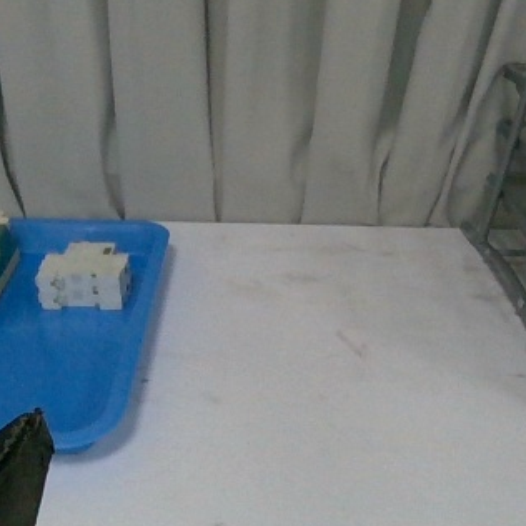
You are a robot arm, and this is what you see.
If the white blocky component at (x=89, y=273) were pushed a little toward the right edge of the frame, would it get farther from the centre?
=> no
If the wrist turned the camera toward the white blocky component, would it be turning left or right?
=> left
